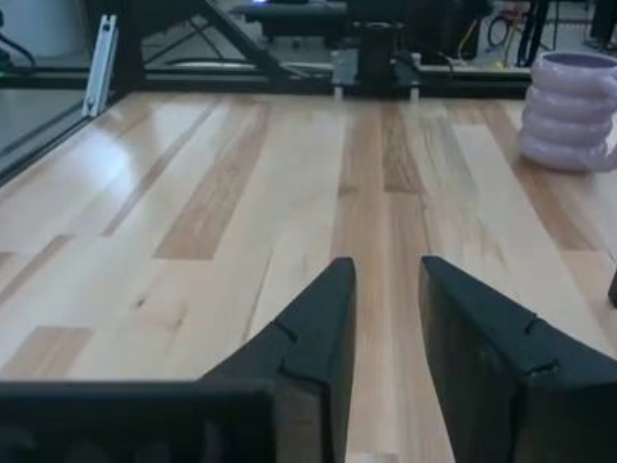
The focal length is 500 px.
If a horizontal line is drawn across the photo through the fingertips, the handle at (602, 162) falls above it.
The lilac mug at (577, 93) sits 425mm from the gripper's fingertips.
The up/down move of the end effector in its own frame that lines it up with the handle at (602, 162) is 83mm down.
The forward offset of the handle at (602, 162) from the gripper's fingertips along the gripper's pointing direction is 346mm.
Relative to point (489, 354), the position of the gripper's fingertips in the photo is higher.
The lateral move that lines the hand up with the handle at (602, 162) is 232mm right.
